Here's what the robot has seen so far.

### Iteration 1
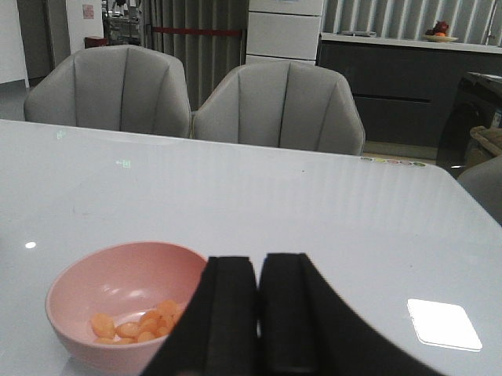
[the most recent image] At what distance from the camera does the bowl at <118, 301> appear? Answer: 37.0 centimetres

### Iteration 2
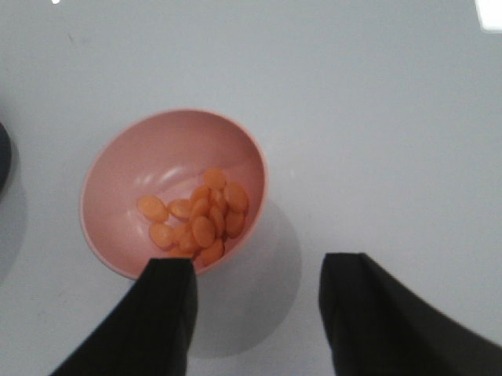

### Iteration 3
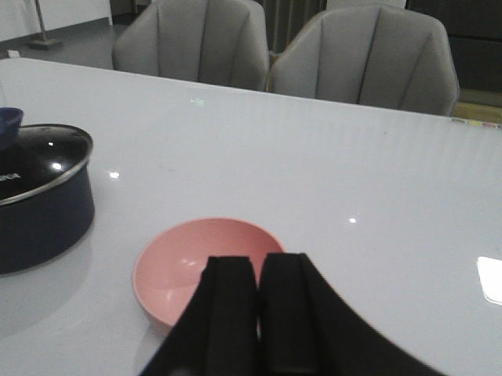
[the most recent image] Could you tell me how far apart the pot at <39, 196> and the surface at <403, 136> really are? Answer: 61.3 centimetres
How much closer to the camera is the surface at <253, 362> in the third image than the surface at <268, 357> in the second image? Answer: 19.4 centimetres
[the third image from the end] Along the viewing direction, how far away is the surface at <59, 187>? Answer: 62.7 centimetres
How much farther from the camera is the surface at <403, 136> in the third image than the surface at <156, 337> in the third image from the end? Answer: 39.6 centimetres
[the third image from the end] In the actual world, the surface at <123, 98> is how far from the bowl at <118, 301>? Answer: 96.7 centimetres
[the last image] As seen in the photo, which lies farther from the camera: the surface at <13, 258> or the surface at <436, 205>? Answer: The surface at <436, 205>
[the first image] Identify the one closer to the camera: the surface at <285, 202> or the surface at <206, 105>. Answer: The surface at <285, 202>
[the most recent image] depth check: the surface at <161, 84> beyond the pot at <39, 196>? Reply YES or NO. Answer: YES
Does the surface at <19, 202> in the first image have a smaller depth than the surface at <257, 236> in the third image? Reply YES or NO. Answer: NO
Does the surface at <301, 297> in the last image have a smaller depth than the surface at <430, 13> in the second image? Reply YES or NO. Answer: YES
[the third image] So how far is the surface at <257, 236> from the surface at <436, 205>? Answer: 28.7 centimetres
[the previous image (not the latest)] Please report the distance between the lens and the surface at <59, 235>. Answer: 33.3 centimetres
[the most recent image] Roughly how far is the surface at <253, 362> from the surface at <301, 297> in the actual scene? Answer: 2.6 centimetres
